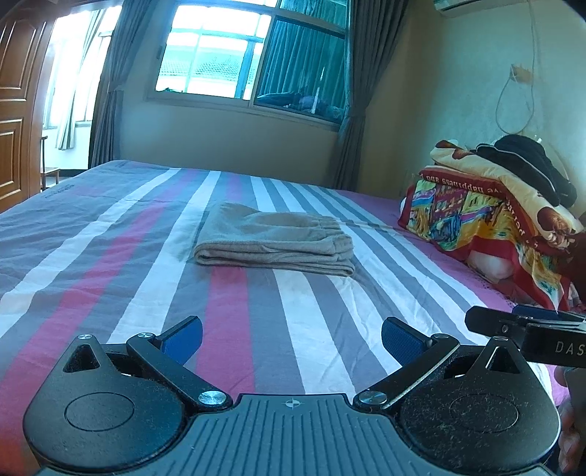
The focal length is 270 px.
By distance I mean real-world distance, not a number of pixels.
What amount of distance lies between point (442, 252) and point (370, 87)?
5.702ft

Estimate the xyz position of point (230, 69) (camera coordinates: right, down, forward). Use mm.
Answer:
(-497, -1502, 1799)

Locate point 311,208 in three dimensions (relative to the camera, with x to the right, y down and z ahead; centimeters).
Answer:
(6.8, -16.0, 93.9)

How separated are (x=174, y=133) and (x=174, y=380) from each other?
2.08 metres

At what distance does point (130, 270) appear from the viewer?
38.2 cm

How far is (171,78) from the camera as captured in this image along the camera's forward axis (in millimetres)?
1674

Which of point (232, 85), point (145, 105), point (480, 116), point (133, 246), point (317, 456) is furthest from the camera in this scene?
point (232, 85)

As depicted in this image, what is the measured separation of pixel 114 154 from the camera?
62.69 inches

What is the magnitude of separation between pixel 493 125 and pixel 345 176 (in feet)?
4.08

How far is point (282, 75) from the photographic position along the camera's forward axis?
196.9 cm

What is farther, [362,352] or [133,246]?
[133,246]

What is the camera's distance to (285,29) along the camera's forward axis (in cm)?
176.0

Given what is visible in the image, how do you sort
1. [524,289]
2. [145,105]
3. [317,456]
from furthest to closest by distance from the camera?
1. [145,105]
2. [524,289]
3. [317,456]

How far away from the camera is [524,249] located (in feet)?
2.01

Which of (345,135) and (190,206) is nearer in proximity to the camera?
(190,206)

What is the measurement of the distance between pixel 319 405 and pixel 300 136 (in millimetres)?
2199

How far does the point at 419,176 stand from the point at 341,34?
1684mm

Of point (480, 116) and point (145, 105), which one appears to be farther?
point (145, 105)

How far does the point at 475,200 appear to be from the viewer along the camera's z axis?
77.3cm

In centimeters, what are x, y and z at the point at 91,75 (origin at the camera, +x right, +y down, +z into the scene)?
(-250.5, -225.0, 214.7)

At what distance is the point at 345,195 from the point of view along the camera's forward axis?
4.484 feet

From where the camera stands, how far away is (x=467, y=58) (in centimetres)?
120.5

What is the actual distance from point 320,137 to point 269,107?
0.48 metres
